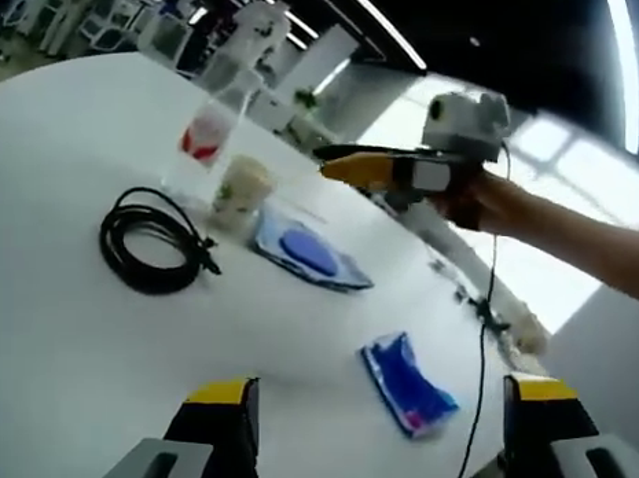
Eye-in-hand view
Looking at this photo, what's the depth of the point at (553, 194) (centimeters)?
199.2 centimeters

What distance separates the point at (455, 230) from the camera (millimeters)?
2672 millimeters

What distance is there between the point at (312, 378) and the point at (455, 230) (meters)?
2.778 meters

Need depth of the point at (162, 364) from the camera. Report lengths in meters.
0.170 meters

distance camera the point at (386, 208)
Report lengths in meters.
2.656 meters

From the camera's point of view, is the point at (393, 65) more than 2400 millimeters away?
yes

